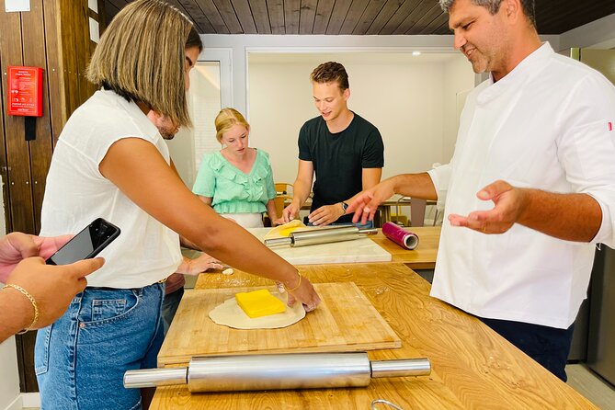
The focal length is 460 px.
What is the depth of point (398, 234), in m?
2.023
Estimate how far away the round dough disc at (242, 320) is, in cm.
111.2
